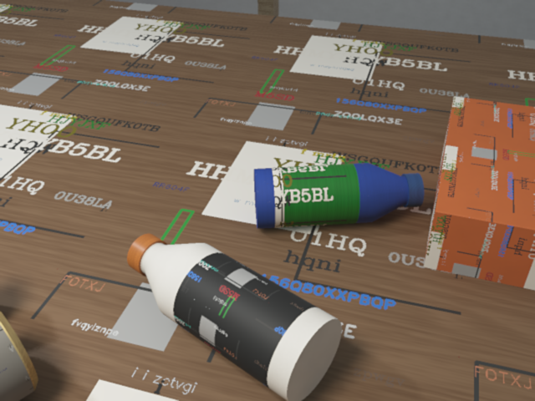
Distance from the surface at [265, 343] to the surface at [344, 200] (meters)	0.172 m
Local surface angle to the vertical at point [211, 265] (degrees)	88 deg
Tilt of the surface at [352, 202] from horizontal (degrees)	70 deg
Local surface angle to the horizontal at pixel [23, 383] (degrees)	87 deg
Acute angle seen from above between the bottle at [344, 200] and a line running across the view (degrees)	4 deg
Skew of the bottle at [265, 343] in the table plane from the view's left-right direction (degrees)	39 deg
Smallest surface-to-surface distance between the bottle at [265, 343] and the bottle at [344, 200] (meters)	0.061 m
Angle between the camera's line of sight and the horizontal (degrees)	37 deg
